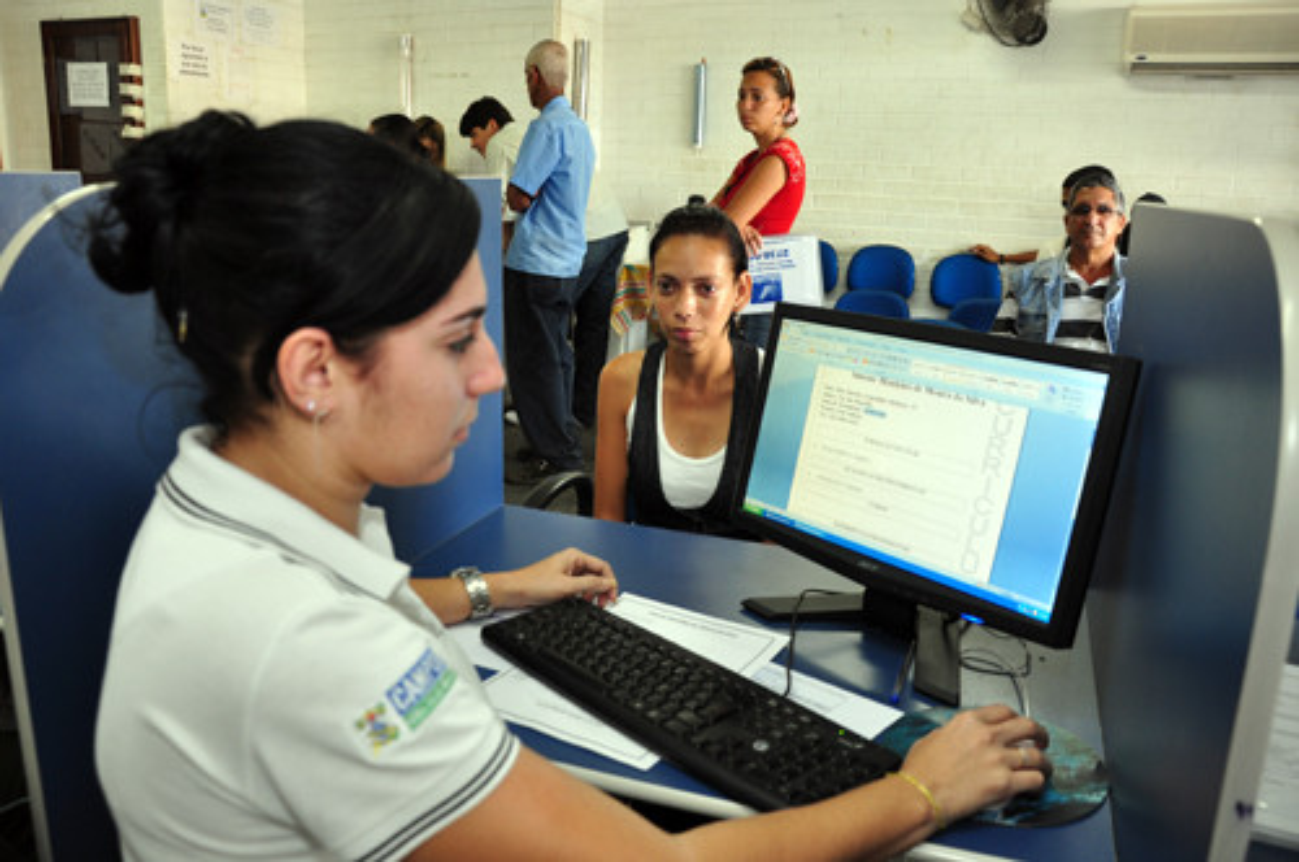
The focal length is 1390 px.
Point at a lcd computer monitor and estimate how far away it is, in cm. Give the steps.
Pixel: (939, 471)
Edges: (762, 403), (1100, 528)
Size in pixels = √((1100 − 762)² + (528 − 403)²) = 360 px
Actual size ≈ 38.0 cm
Depth = focal length × actual size ÷ size in pixels = 1390 × 38.0 ÷ 360 = 146.7 cm
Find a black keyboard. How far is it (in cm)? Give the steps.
Pixel: (692, 710)
Edges: (489, 627), (879, 777)
Size in pixels = √((879 − 489)² + (777 − 627)²) = 418 px
Actual size ≈ 40.6 cm
Depth = focal length × actual size ÷ size in pixels = 1390 × 40.6 ÷ 418 = 135.0 cm
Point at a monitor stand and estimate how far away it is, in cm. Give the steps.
Pixel: (892, 621)
Edges: (749, 598), (959, 660)
Size in pixels = √((959 − 749)² + (660 − 598)²) = 219 px
Actual size ≈ 24.6 cm
Depth = focal length × actual size ÷ size in pixels = 1390 × 24.6 ÷ 219 = 156.1 cm
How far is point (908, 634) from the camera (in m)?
1.572
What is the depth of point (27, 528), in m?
1.232
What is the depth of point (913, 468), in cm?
148.3
